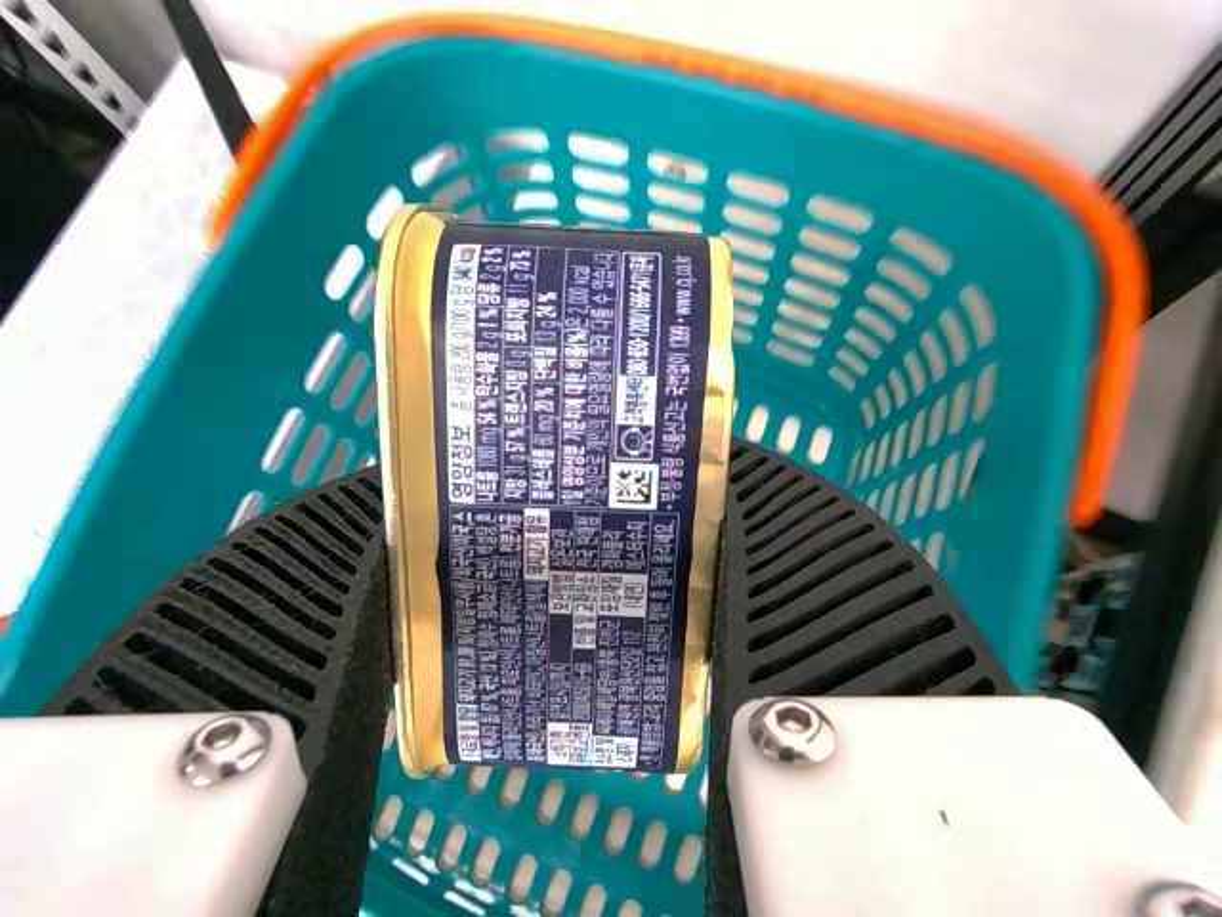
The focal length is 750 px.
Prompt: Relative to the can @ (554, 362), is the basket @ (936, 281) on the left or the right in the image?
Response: right

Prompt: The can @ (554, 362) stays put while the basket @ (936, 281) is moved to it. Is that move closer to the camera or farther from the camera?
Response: closer

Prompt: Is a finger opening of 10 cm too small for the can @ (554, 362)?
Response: no

